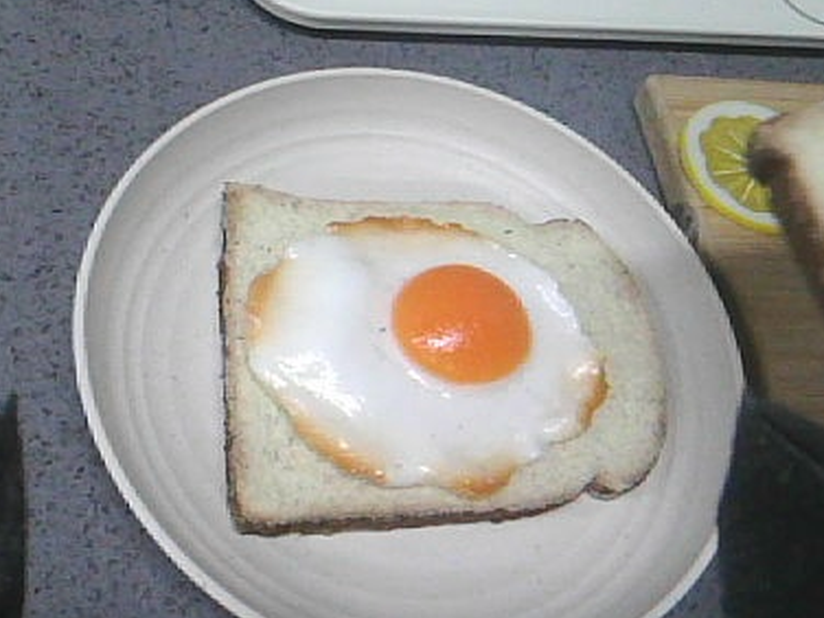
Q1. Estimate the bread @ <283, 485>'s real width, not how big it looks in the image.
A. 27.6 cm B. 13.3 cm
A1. B.

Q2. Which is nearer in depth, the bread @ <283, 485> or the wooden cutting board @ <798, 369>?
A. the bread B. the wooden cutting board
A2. A.

